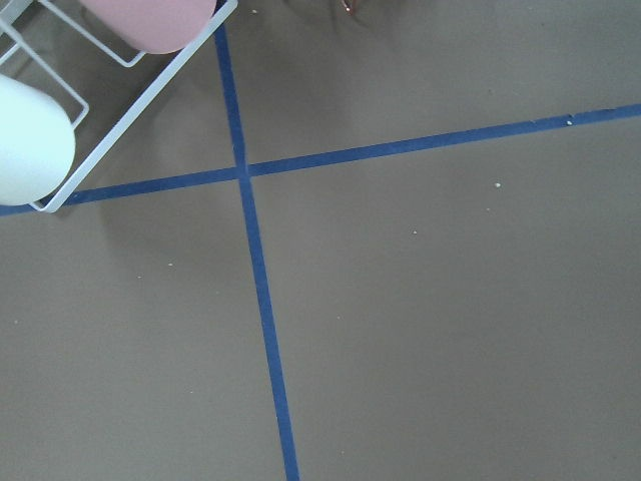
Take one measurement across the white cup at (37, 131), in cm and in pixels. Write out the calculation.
Actual size ≈ 6.3 cm
Endpoints: (37, 90), (37, 199)
Apparent size = 199 - 90 = 109 px
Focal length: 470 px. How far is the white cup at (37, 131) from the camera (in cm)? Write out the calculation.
Distance from the camera = focal length * actual size / apparent size = 470 * 6.3 / 109 = 27.2 cm
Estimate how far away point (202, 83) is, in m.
0.369
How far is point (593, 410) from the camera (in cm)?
36.1
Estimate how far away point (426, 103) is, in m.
0.370
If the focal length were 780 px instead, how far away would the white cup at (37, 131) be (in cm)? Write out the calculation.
Distance from the camera = focal length * actual size / apparent size = 780 * 6.3 / 109 = 45.1 cm
